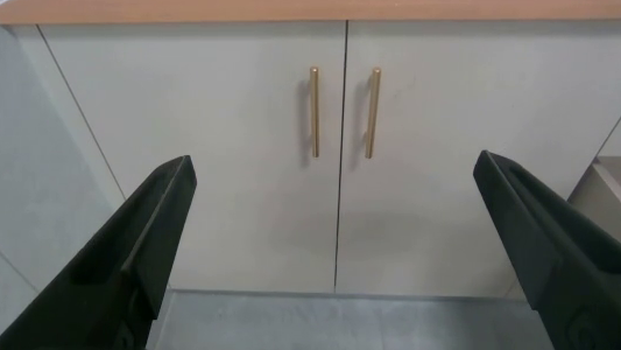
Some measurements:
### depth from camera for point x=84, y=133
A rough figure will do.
0.62 m

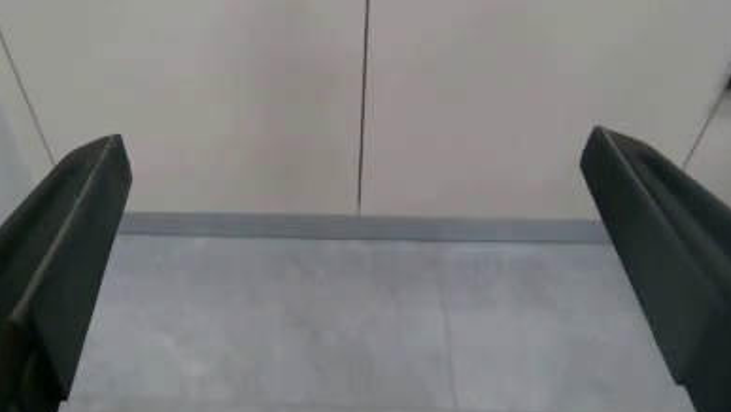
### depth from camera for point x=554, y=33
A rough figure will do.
0.68 m

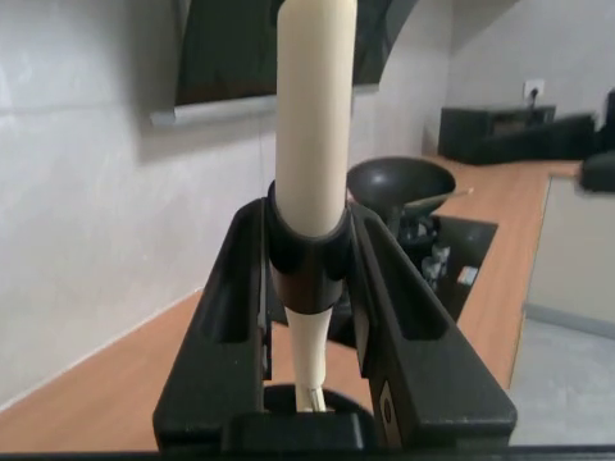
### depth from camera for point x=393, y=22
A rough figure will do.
1.03 m

